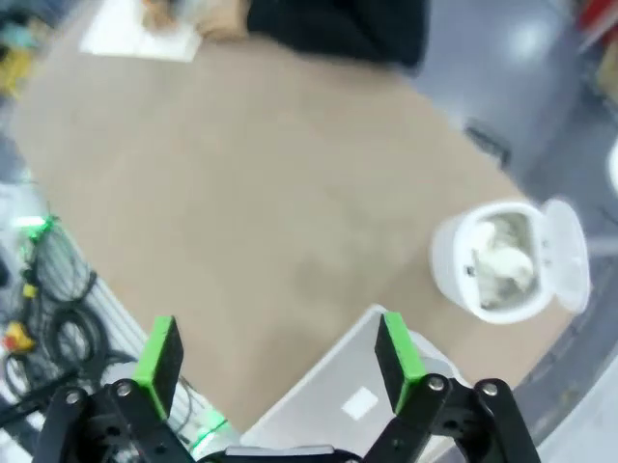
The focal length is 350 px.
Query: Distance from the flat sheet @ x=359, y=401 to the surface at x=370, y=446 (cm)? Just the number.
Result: 8.4
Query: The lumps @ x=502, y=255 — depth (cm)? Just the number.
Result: 38.2
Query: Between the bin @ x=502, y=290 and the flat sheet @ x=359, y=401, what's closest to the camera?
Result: bin
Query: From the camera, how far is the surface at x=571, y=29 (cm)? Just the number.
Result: 122.6
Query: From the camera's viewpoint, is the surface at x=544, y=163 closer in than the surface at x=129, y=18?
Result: No.
